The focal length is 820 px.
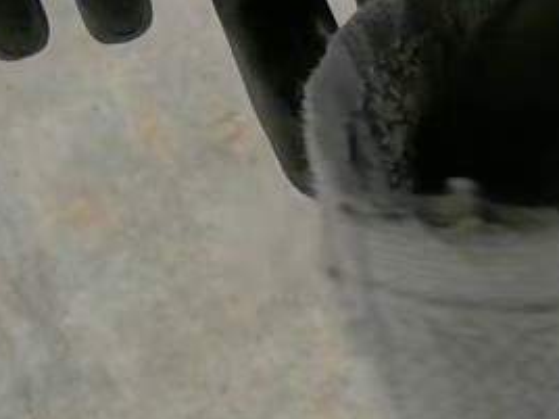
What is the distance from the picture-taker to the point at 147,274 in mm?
715

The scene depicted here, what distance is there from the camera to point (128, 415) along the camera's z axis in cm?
70.8

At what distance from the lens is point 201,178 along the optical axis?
0.72 m

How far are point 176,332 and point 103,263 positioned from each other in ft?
0.28

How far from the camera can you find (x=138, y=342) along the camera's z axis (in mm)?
711

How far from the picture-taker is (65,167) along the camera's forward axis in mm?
720

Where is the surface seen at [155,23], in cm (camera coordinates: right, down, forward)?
(-10.4, -15.8, 72.8)

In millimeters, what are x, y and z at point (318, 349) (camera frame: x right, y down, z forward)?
(35, 123, 712)

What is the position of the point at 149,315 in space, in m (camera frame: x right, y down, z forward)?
(-0.111, 0.092, 0.713)

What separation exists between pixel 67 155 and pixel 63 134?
18 mm

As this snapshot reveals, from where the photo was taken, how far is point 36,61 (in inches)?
28.59

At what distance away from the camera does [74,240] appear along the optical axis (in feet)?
2.35

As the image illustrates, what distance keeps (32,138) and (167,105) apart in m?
0.12

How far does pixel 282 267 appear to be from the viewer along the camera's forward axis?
71.6cm

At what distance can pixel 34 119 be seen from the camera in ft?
2.37
